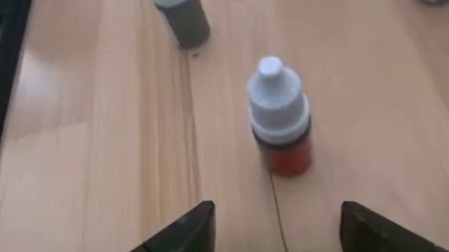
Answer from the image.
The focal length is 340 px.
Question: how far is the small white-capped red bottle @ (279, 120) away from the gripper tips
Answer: 1.4 inches

